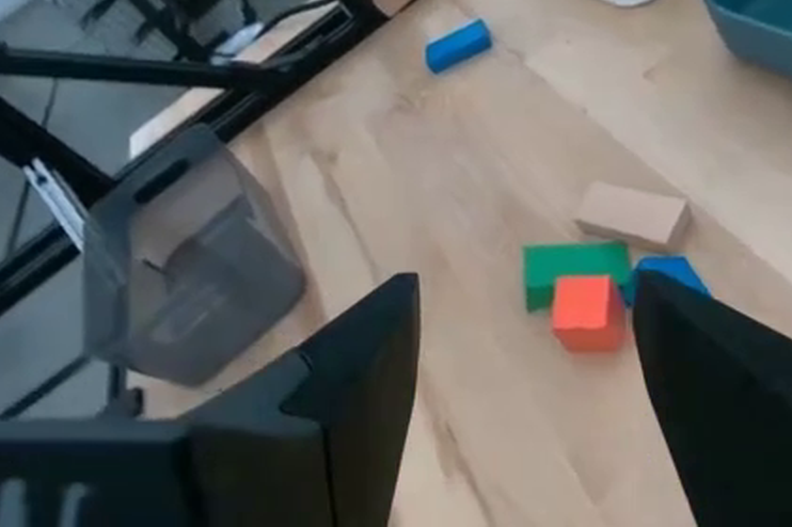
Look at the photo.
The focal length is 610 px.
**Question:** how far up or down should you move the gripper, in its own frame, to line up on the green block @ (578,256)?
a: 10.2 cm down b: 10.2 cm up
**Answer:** a: 10.2 cm down

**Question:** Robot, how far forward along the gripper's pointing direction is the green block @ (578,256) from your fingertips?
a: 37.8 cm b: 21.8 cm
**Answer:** b: 21.8 cm

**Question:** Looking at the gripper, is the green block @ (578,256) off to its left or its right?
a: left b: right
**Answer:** b: right

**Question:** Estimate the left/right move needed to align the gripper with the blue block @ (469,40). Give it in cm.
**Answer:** 0.9 cm to the left

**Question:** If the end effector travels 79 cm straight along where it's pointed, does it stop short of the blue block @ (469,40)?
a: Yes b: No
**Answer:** b: No

